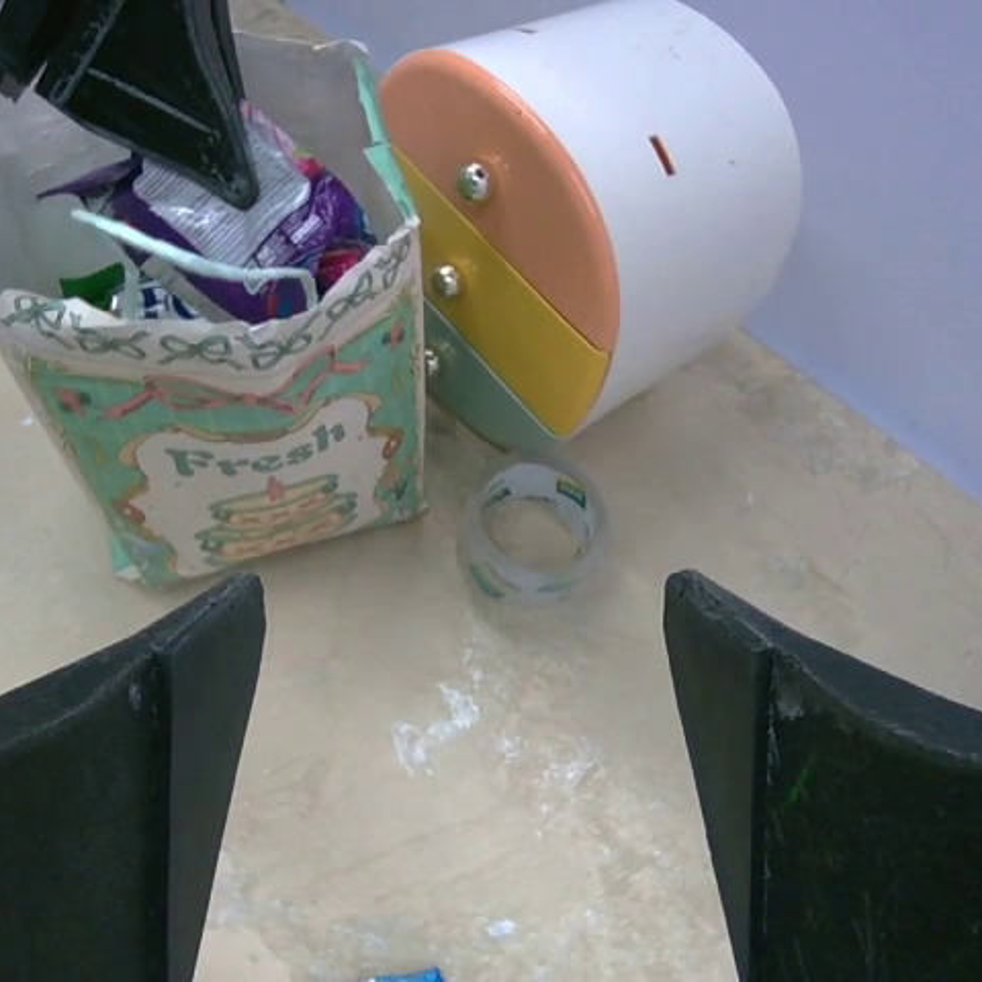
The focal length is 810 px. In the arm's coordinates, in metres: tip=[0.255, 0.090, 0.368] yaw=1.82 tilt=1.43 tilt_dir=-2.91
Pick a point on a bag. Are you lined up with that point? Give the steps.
Bag: at (226, 444)
Going straight down, the gripper lands at: (375, 844)
Gap right in the picture ~ -0.084 m
Gap up in the picture ~ 0.144 m
Picture right, in the arm's axes = (cos(yaw), sin(yaw)) = (cos(1.82), sin(1.82)) = (-0.247, 0.969)
Picture up, in the arm's axes = (-sin(yaw), cos(yaw)) = (-0.969, -0.247)
Move = gap right * picture right + gap up * picture up = -0.084 * (-0.247, 0.969) + 0.144 * (-0.969, -0.247) = (-0.119, -0.117) m
New position = tip + move = (0.255, 0.090) + (-0.119, -0.117) = (0.136, -0.027) m
Distance to move = sqrt((-0.119)**2 + (-0.117)**2) = 0.167 m
Lined up (within 0.02 m)? 0.167 >= 0.02, so no
